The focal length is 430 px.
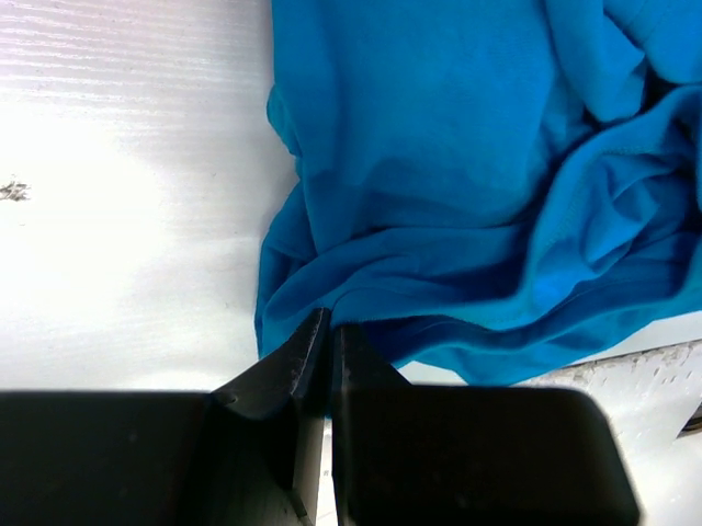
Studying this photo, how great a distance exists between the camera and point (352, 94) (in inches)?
4.91

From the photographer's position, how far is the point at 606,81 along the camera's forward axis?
0.416 feet

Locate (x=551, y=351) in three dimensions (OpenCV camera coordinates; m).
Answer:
(0.094, 0.038, 0.197)

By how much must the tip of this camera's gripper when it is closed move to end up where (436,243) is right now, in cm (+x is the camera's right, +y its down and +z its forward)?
(3.9, -2.7, 1.0)

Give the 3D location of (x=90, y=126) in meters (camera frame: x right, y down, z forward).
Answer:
(-0.084, -0.047, 0.138)

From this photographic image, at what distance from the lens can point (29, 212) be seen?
0.477ft

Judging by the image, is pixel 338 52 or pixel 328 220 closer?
pixel 338 52

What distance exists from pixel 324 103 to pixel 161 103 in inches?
2.25

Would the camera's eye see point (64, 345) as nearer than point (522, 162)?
No

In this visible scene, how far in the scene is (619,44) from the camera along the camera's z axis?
122 mm

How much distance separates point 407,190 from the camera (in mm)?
151

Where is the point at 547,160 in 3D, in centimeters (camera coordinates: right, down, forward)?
(7.4, -4.0, 15.7)

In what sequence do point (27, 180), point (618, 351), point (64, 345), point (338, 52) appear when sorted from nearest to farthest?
point (338, 52) → point (27, 180) → point (64, 345) → point (618, 351)

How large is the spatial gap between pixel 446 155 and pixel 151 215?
0.11 meters

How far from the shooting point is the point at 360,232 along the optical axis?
0.526ft

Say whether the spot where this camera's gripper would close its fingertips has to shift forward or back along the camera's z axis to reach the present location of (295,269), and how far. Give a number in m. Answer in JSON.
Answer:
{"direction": "forward", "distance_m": 0.024}

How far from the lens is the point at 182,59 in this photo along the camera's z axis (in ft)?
0.45

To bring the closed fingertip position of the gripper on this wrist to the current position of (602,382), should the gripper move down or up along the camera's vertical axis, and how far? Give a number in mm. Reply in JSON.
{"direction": "down", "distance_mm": 68}

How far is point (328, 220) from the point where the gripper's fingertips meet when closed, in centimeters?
3.5

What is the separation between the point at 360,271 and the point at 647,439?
39.7 cm

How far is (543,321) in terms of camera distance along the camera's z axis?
0.606ft

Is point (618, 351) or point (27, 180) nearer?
point (27, 180)

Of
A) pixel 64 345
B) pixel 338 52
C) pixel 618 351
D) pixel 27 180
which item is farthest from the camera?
pixel 618 351

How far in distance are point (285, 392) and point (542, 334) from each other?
143mm

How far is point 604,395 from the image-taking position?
32.6 centimetres

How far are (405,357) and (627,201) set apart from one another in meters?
0.11

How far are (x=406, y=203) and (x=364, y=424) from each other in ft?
0.42
